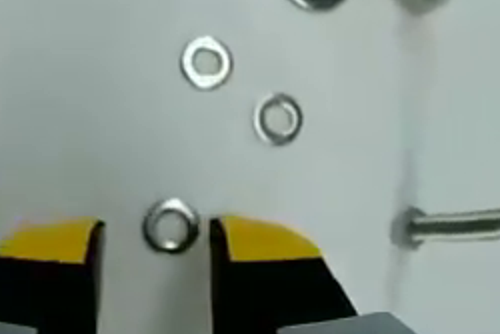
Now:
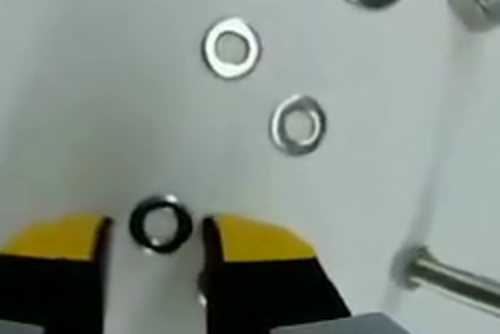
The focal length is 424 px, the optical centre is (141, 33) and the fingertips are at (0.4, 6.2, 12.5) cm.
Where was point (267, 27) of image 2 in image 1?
[234, 39]
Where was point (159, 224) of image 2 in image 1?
[170, 228]
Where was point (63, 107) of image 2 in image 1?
[60, 134]
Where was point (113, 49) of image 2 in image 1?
[100, 78]
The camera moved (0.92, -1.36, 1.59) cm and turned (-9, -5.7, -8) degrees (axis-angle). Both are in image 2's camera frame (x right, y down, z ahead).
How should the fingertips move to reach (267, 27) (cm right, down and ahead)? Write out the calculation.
In image 1: (234, 39)
Lens distortion: small
Without the rotation = (234, 39) rotated by (9, 5.7, 8) degrees = (283, -12)
Disparity in y = -12 - 27 = -39 px
Pixels from centre = -12 - 33 = -45 px
Depth = (focal length * move down - pixels from centre * move ahead) / disparity = (424 * (-1.36) - (-45) * 1.59) / (-39) = (-576.64 - (-71.55)) / (-39) = -505.09 / (-39) = 13.0 cm
Right of the camera = (x - centre x) * depth / focal length = (267 - 141) * 13.0 / 424 = 3.9 cm
Down from the camera = (y - centre y) * depth / focal length = (27 - 33) * 13.0 / 424 = -0.2 cm
From the fingertips = (right, down, depth) - fingertips = (3.9, -0.2, 13.0) - (0.4, 6.2, 12.5) = (3.5, -6.4, 0.5) cm
Would closing now pinch that exact spot? no
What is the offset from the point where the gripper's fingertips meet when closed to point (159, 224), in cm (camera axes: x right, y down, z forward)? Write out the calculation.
In image 1: (170, 228)
Lens distortion: significant, but it mostly cancels in the depth
Without the rotation = (170, 228) rotated by (9, 5.7, 8) degrees = (188, 158)
Disparity in y = 158 - 224 = -66 px
Pixels from centre = 158 - 33 = 125 px
Depth = (focal length * move down - pixels from centre * move ahead) / disparity = (424 * (-1.36) - 125 * 1.59) / (-66) = (-576.64 - 198.75) / (-66) = -775.39 / (-66) = 11.7 cm
Right of the camera: about 0.6 cm
Down from the camera: about 5.7 cm
From the fingertips = (right, down, depth) - fingertips = (0.6, 5.7, 11.7) - (0.4, 6.2, 12.5) = (0.2, -0.5, -0.8) cm
Would closing now pinch that exact spot? yes
